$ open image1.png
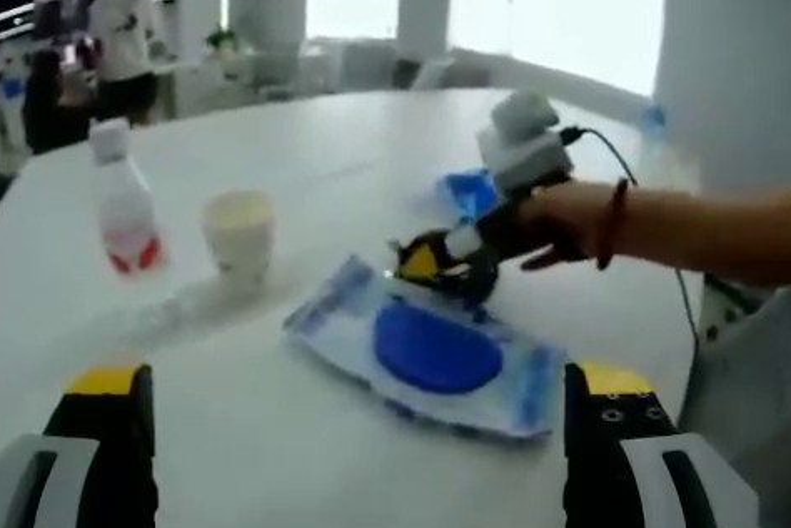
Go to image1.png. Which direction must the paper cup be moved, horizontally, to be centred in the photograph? right
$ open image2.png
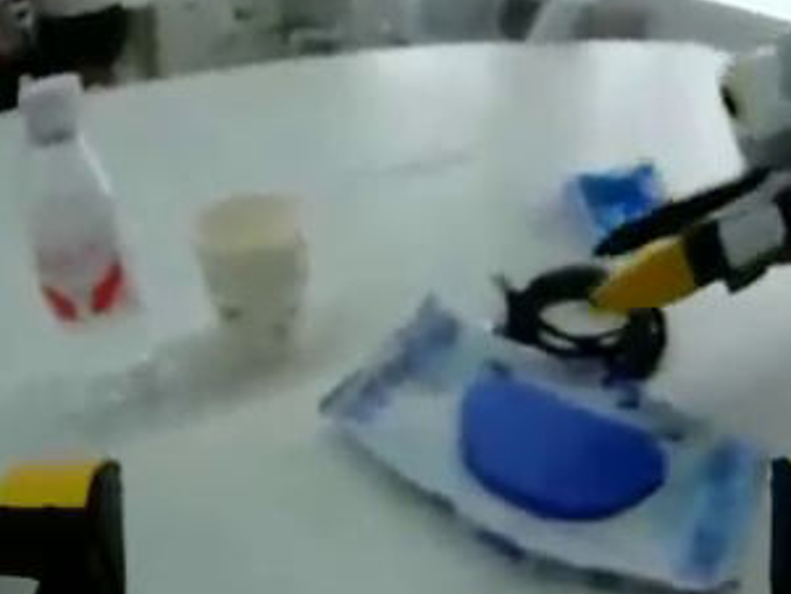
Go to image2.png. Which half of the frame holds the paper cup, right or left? left
